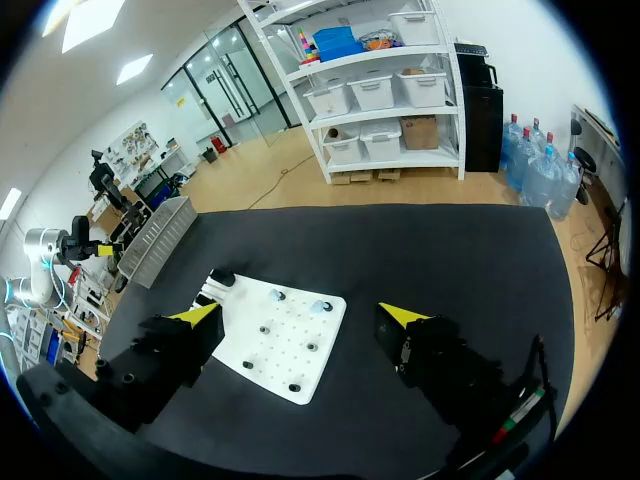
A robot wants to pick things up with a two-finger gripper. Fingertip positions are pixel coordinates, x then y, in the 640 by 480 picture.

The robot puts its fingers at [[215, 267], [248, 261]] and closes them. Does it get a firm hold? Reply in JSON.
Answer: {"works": false, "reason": "misses"}

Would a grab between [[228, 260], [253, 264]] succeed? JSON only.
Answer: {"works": false, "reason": "misses"}

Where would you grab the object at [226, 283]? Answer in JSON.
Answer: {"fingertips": [[210, 284], [242, 280]]}

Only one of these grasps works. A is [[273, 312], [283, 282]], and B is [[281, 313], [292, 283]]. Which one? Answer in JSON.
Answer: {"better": "A", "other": "slips"}

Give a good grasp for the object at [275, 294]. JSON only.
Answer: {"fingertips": [[273, 306], [282, 287]]}

